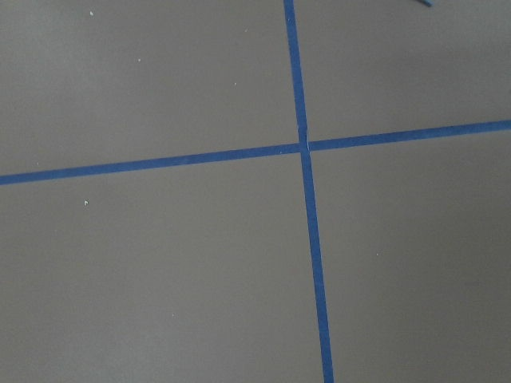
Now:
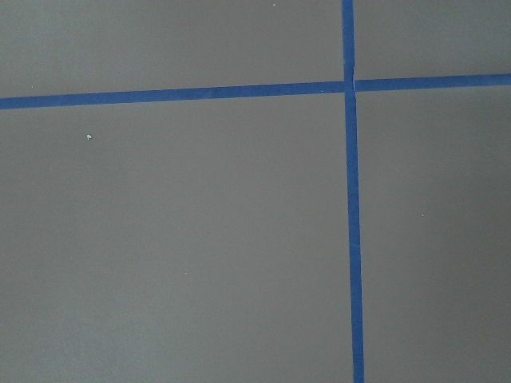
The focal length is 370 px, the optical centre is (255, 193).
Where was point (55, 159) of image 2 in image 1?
[59, 223]
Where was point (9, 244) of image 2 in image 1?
[23, 298]
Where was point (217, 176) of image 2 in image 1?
[196, 230]
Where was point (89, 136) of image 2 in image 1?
[86, 202]
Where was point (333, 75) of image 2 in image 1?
[289, 138]
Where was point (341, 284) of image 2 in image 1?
[309, 319]
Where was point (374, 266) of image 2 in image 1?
[337, 302]
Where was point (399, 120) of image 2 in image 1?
[349, 173]
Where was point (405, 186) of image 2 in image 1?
[359, 230]
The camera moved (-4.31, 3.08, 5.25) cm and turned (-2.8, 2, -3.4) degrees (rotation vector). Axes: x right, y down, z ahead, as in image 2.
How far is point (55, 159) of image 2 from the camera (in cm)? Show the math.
In image 1: (59, 223)
Lens distortion: small
Corrected for the turn = (59, 223) rotated by (2.8, -2, 3.4) degrees = (42, 193)
Disparity in y = 193 - 159 = 34 px
Pixels from centre = 193 - 193 = 0 px
Depth = (focal length · move down - pixels from centre · move ahead) / disparity = (370 · 3.08 - 0 · 5.25) / 34 = (1139.6 - 0) / 34 = 1139.6 / 34 = 33.5 cm
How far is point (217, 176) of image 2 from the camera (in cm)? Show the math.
In image 1: (196, 230)
Lens distortion: small
Corrected for the turn = (196, 230) rotated by (2.8, -2, 3.4) degrees = (181, 208)
Disparity in x = 181 - 217 = -36 px
Pixels from centre = 181 - 255 = -74 px
Depth = (focal length · move right - pixels from centre · move ahead) / disparity = (370 · (-4.31) - (-74) · 5.25) / (-36) = (-1594.7 - (-388.5)) / (-36) = -1206.2 / (-36) = 33.5 cm
